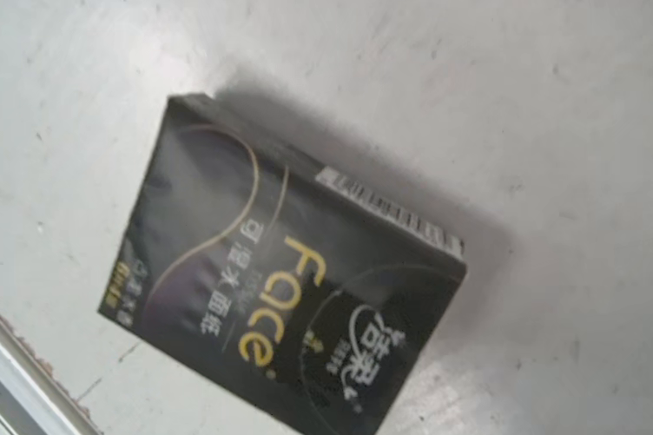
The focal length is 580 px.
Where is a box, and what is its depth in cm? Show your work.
Position in the image: (285, 280)
Edge pixels: (138, 197), (417, 357)
Size in pixels = sqrt((417 - 138)^2 + (357 - 197)^2) = 322 px
Real size: about 5.7 cm
Depth = focal length * real size / size in pixels = 580 * 5.7 / 322 = 10.3 cm
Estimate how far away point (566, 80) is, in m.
0.106
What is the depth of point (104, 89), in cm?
12.6
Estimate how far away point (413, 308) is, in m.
0.103
